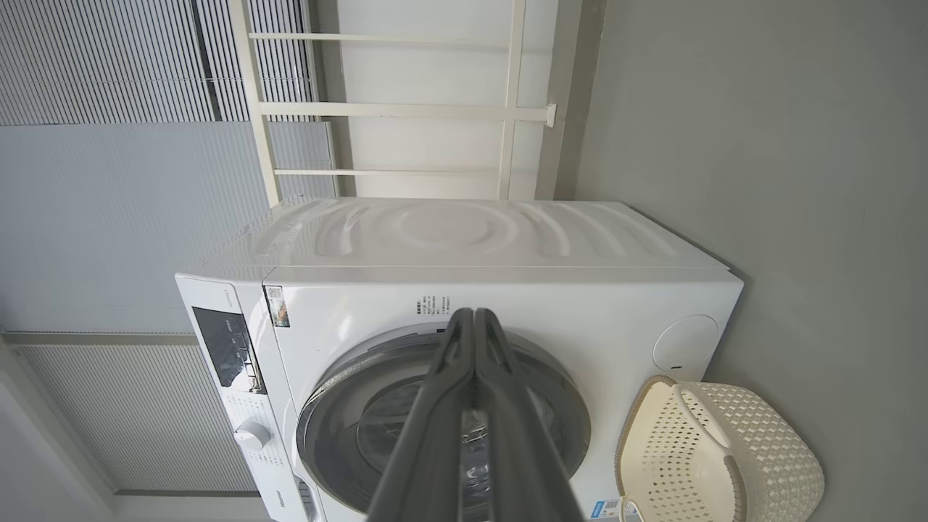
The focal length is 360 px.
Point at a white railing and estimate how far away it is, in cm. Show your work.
Pixel: (510, 113)
Opposite edges: (248, 103), (517, 94)
Size in the image = √((517 − 248)² + (103 − 94)²) = 269 px
Physical size ≈ 80.3 cm
Distance = focal length × physical size / size in the image = 360 × 80.3 / 269 = 107.5 cm
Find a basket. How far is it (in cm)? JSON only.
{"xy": [710, 423], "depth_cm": 42.3}
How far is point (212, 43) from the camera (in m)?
1.118
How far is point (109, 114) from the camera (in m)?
1.183
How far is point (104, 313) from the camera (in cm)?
150.3
